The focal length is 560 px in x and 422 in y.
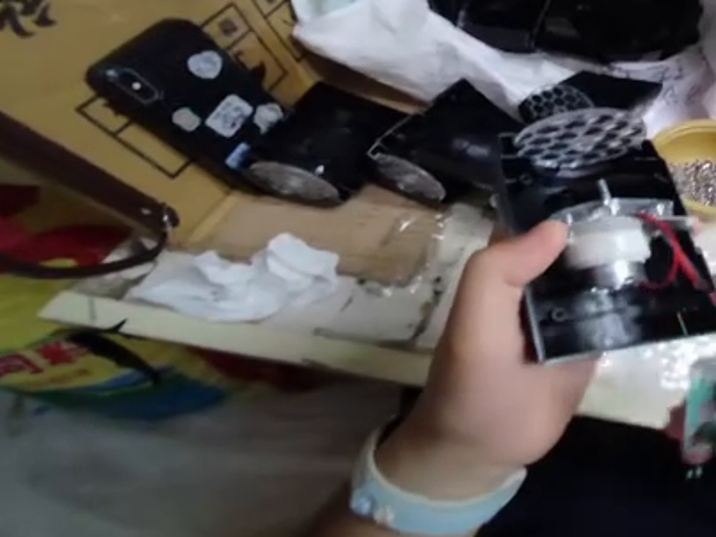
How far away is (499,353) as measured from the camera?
18.2cm

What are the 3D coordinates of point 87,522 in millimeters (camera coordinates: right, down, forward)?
(-303, 416, 1037)

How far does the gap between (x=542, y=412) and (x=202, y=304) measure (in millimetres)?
252

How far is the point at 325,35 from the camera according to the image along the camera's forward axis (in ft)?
1.361

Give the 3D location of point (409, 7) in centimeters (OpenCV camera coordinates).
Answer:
(2.7, -24.6, 38.8)

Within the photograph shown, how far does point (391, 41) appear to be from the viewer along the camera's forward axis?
0.397m

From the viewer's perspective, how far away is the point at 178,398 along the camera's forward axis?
1.055 m

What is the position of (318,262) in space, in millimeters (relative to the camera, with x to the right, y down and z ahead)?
(-21, -6, 396)

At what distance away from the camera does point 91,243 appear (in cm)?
59.3

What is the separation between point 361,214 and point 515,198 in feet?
0.767

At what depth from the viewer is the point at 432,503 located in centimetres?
22.1

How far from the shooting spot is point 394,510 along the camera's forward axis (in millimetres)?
222

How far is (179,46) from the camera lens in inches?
14.10

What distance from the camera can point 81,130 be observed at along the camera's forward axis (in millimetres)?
355

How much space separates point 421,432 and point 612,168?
145mm
